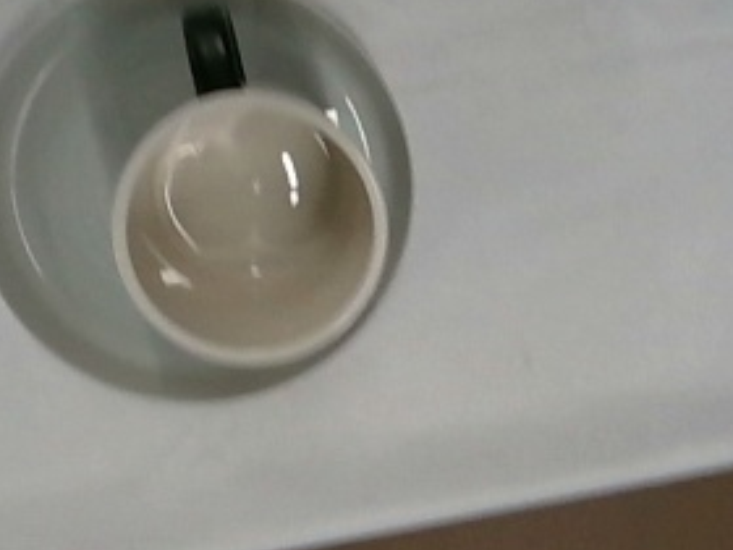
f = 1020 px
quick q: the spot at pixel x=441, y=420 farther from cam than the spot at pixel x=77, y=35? yes
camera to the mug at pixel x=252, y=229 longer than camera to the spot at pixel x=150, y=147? yes
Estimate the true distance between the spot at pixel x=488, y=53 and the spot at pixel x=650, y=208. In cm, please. 10.0cm
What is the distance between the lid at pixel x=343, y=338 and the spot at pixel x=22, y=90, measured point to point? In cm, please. not in the image
